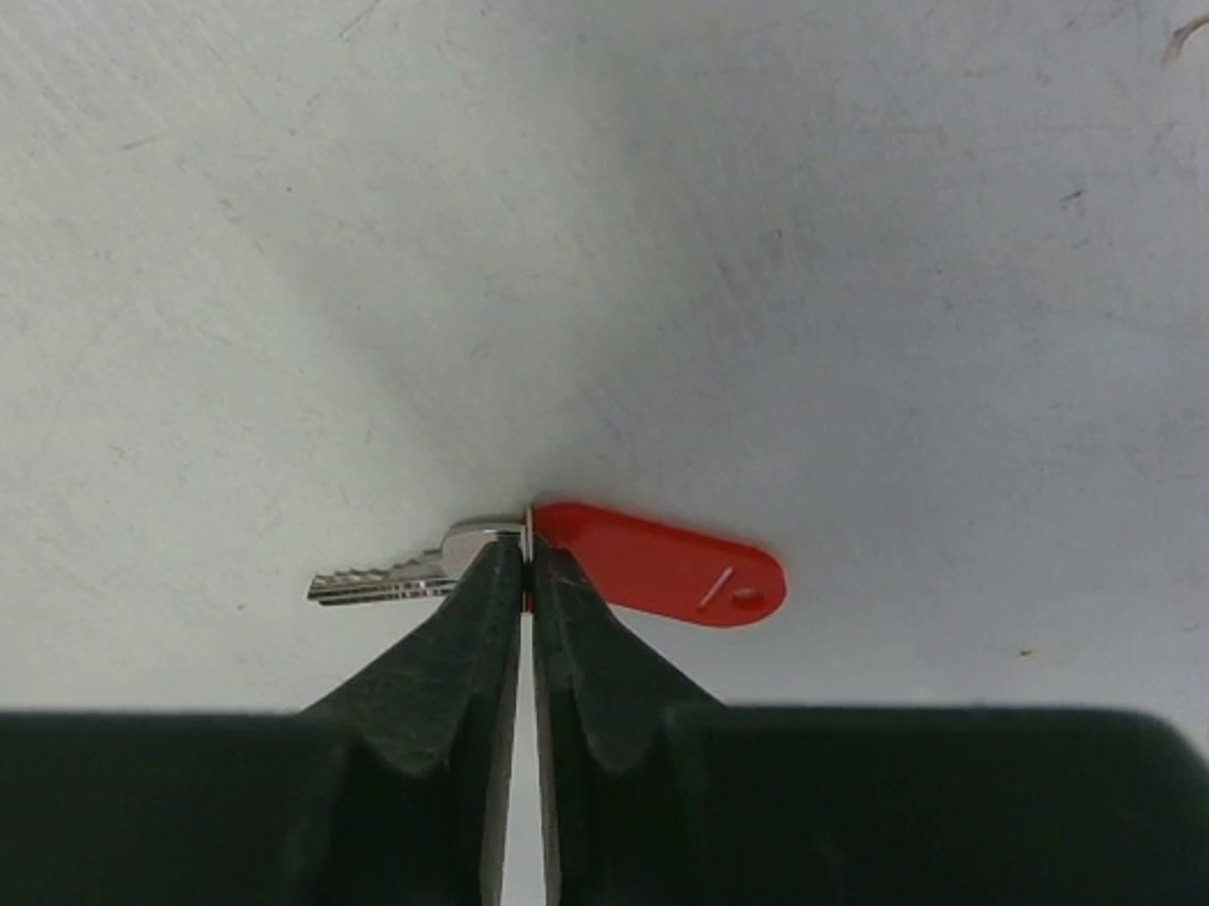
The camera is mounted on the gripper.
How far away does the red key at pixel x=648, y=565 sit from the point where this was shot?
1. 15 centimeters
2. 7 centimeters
1. 15 centimeters
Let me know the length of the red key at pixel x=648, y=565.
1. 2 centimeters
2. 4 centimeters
2. 4 centimeters
